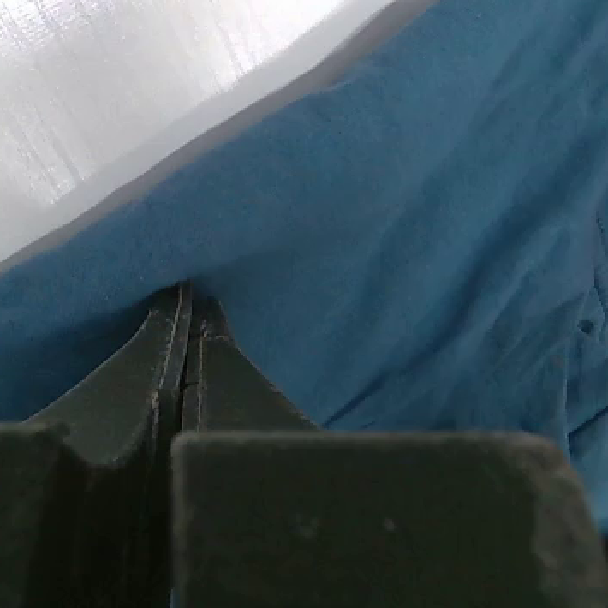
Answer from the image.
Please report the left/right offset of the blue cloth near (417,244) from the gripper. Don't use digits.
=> right five centimetres
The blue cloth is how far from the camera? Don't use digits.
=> seventeen centimetres
